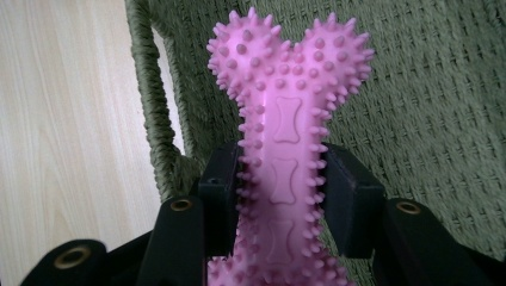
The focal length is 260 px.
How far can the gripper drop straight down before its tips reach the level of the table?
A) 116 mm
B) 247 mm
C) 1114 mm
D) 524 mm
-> A) 116 mm
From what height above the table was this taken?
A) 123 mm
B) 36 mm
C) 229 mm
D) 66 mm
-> C) 229 mm
